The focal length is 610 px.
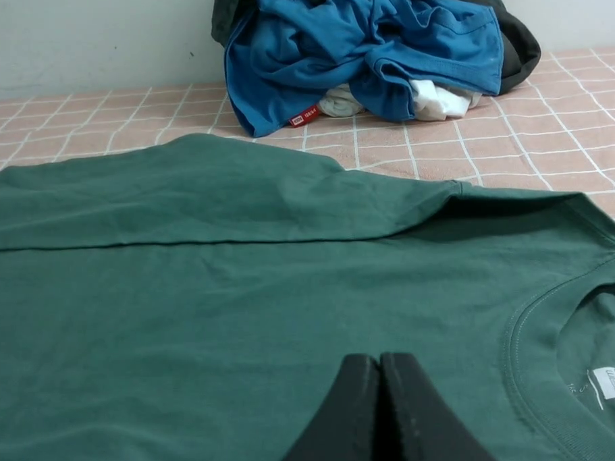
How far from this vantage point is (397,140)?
1.840 ft

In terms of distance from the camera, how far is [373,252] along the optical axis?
0.413 m

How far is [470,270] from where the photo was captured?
383 millimetres

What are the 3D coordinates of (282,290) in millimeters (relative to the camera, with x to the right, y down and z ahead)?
(-16, 38, 390)

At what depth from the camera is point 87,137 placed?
25.41 inches

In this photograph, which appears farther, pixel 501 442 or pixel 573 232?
pixel 573 232

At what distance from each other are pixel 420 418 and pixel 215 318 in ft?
0.978

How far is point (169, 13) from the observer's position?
72.3cm

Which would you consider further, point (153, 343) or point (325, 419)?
point (153, 343)

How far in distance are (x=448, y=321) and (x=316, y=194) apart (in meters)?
0.156

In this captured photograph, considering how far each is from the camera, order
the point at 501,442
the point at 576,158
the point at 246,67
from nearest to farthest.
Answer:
the point at 501,442 → the point at 576,158 → the point at 246,67

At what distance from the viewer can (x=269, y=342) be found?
0.352 metres

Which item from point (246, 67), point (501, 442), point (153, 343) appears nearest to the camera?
point (501, 442)

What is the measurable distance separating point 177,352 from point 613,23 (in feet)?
2.068

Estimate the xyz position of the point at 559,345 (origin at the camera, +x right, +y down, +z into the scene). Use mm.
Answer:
(136, 62, 322)

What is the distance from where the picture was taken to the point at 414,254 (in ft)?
1.327

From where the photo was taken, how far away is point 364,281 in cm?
38.7

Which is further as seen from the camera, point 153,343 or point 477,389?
point 153,343

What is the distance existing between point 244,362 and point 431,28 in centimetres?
37.4

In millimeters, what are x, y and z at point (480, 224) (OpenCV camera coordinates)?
(122, -4, 422)

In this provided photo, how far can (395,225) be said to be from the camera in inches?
16.93

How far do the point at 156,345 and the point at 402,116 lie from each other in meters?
0.329

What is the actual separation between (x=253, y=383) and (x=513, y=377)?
0.444 feet
